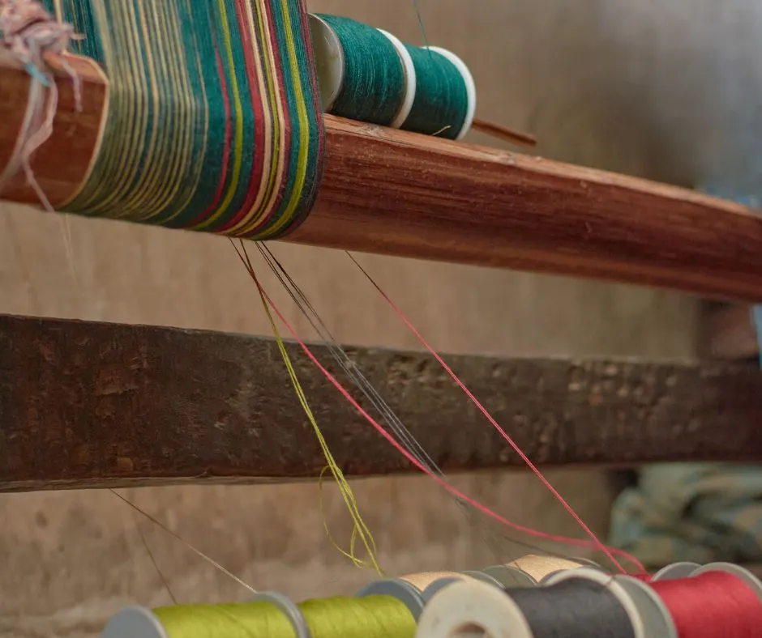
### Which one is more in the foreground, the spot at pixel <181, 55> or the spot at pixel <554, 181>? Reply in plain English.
The spot at pixel <181, 55> is closer to the camera.

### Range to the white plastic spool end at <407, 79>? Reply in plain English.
Around 66.2 cm.

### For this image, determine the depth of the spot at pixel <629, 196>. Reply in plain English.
Roughly 74.0 cm from the viewpoint.

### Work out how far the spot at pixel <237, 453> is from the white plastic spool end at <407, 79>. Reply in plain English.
Best guess: 19.7 cm.

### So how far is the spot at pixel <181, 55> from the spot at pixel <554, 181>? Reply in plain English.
Just about 21.4 cm.

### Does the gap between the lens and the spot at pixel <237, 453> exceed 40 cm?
yes

